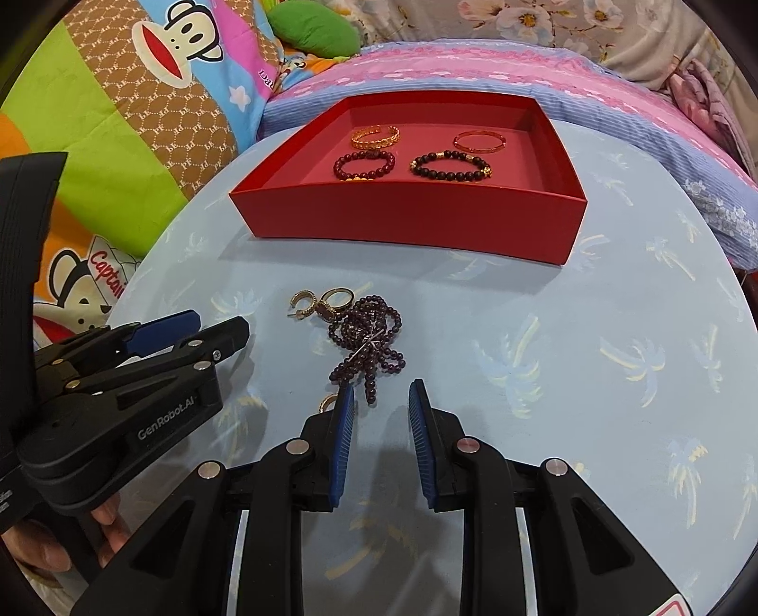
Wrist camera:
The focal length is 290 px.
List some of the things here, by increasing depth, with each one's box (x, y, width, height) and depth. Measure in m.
1. red box: [230, 91, 357, 173], 0.132 m
2. dark bead bracelet: [328, 295, 78, 109], 0.157 m
3. gold ring: [315, 288, 40, 35], 0.169 m
4. gold ring: [288, 290, 29, 30], 0.183 m
5. dark bead bracelet: [410, 150, 82, 31], 0.219 m
6. dark bead bracelet: [334, 149, 61, 32], 0.257 m
7. gold ring: [351, 125, 49, 25], 0.283 m

